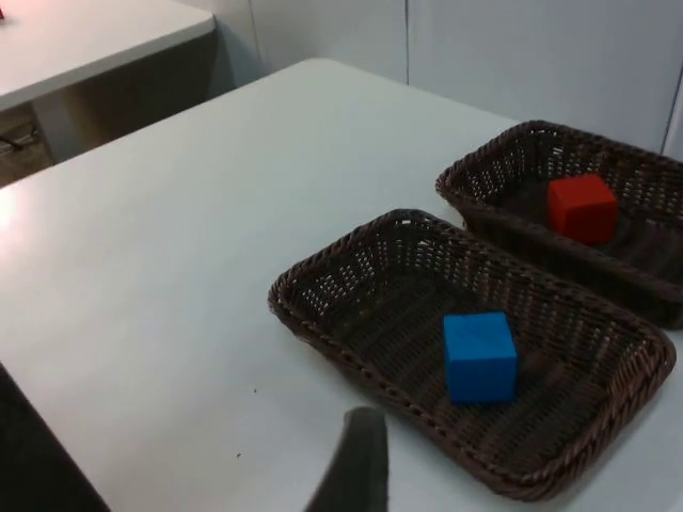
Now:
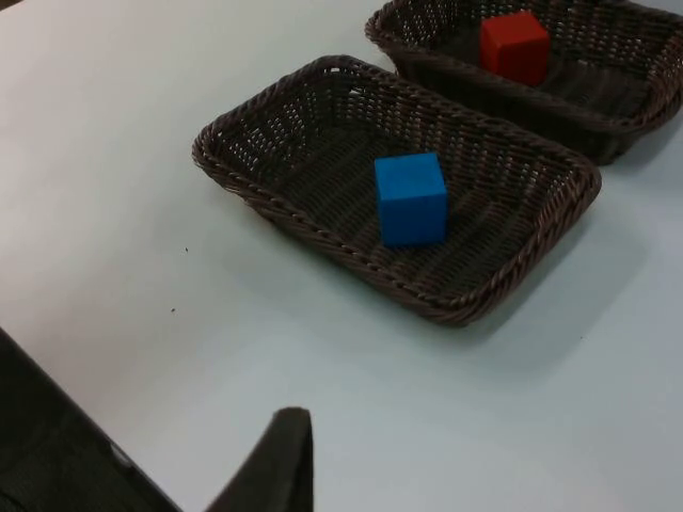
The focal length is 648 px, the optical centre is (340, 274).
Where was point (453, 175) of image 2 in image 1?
[520, 331]
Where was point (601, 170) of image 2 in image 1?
[674, 338]
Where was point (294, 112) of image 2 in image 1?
[365, 260]
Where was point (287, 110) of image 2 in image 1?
[359, 258]
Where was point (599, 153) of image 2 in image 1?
[671, 319]
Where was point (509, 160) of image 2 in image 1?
[579, 323]
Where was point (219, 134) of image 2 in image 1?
[294, 281]
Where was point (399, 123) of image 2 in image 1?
[467, 276]
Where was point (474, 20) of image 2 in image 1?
[541, 175]
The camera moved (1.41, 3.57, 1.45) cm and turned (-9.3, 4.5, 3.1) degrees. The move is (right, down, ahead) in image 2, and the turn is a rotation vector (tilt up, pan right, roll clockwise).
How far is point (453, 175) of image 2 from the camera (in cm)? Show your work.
Match in image 1: (520, 331)
Lens distortion: small
With the camera's turn undone = (520, 331) rotated by (9.3, -4.5, -3.1) degrees = (466, 217)
Disparity in y = 217 - 175 = 42 px
Pixels from centre = 217 - 274 = -57 px
Depth = (focal length * move down - pixels from centre * move ahead) / disparity = (648 * 3.57 - (-57) * 1.45) / 42 = (2313.36 - (-82.65)) / 42 = 2396.01 / 42 = 57.0 cm
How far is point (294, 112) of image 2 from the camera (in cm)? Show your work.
Match in image 1: (365, 260)
Lens distortion: small
With the camera's turn undone = (365, 260) rotated by (9.3, -4.5, -3.1) degrees = (310, 153)
Disparity in y = 153 - 112 = 41 px
Pixels from centre = 153 - 274 = -121 px
Depth = (focal length * move down - pixels from centre * move ahead) / disparity = (648 * 3.57 - (-121) * 1.45) / 41 = (2313.36 - (-175.45)) / 41 = 2488.81 / 41 = 60.7 cm
